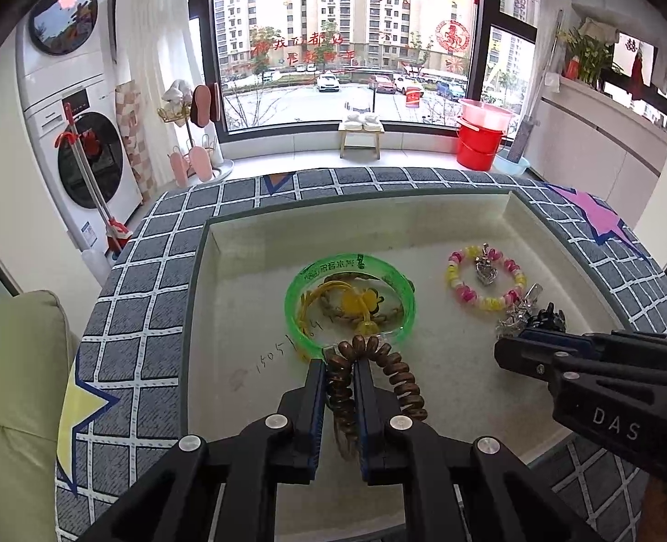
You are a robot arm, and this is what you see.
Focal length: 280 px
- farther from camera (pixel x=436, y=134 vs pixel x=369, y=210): pixel x=436, y=134
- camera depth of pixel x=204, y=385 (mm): 130
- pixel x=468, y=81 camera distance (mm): 1483
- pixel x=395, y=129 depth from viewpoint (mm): 1706
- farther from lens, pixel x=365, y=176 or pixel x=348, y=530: pixel x=365, y=176
